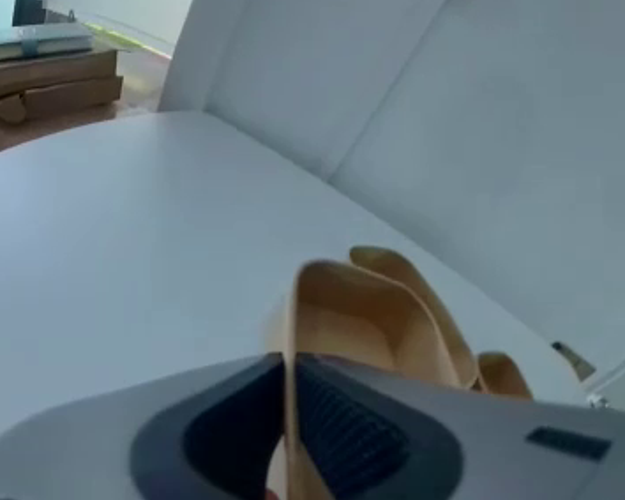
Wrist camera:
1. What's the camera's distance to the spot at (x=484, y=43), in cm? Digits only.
34.5
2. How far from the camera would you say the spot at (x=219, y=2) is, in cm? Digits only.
31.7
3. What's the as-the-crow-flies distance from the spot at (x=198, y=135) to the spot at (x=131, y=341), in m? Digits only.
0.334
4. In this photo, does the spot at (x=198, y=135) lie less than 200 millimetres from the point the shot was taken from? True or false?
false
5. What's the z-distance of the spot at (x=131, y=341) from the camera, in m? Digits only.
0.154
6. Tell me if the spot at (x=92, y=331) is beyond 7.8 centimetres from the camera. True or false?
true
